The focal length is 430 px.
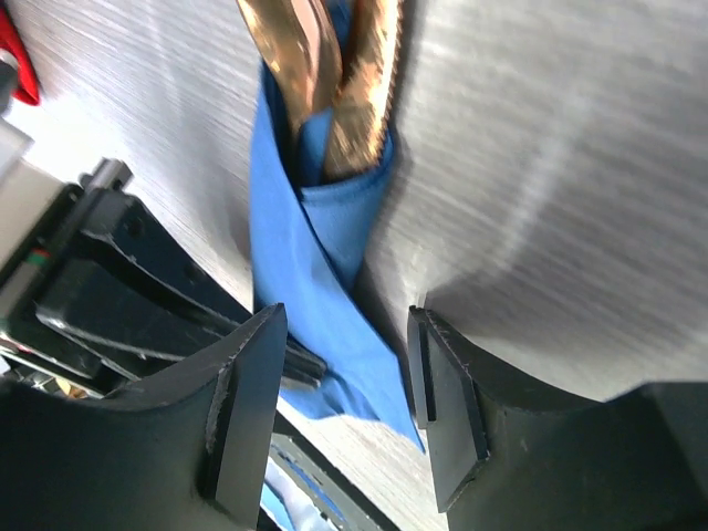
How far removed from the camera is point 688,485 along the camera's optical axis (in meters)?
0.032

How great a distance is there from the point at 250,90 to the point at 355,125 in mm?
53

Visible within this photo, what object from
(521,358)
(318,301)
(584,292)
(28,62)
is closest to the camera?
(584,292)

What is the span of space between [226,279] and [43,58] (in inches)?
7.34

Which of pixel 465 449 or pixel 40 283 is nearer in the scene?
pixel 465 449

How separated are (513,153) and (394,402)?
0.126m

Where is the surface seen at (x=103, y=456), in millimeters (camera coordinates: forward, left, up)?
(50, 29, -22)

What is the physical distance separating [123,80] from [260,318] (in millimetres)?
164

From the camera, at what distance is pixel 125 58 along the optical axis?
19.9 cm

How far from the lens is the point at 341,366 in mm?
202

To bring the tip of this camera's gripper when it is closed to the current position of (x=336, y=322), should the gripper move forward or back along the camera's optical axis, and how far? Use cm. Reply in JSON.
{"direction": "forward", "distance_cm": 2.4}

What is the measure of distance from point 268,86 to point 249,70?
0.076 ft

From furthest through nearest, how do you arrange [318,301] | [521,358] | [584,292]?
[318,301] > [521,358] > [584,292]

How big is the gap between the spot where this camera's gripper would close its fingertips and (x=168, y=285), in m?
0.075

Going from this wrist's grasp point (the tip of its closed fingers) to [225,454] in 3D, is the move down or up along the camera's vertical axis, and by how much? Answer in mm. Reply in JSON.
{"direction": "down", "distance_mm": 19}

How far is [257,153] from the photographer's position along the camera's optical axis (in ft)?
0.465

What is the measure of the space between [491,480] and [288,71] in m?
0.106

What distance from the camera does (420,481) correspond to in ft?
0.770

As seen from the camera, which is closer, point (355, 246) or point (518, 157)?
point (518, 157)

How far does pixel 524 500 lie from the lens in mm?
61

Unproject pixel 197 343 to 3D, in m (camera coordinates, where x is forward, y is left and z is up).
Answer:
(0.178, 0.065, -0.032)

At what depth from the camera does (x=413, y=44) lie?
98mm

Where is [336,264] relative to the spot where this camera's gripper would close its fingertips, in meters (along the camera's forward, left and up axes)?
(0.001, 0.004, 0.018)

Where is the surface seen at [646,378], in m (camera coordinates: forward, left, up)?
(0.104, -0.070, -0.028)

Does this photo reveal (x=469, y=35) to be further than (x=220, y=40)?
No

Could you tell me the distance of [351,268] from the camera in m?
0.153

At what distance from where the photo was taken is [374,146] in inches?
4.56
